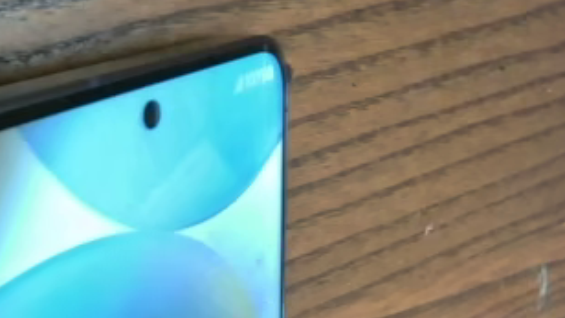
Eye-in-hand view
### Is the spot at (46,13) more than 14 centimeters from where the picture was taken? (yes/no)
No.

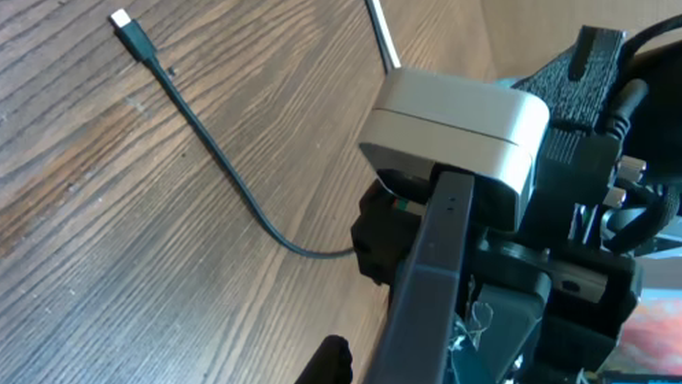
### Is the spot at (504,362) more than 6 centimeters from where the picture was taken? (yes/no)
Yes.

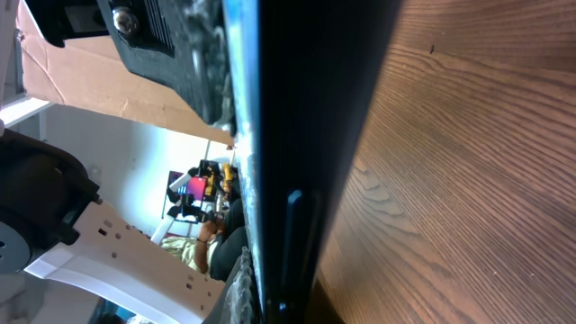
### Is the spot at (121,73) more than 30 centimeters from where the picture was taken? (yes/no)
Yes.

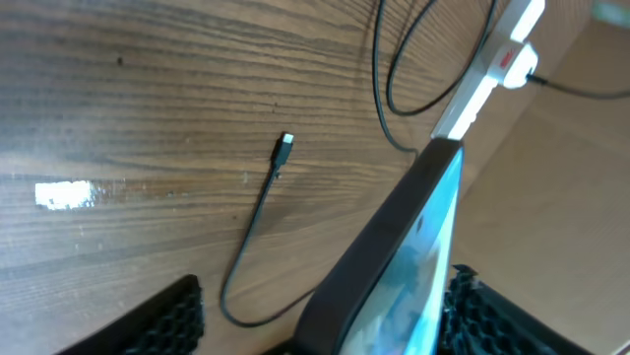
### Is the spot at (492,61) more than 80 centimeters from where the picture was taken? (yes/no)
No.

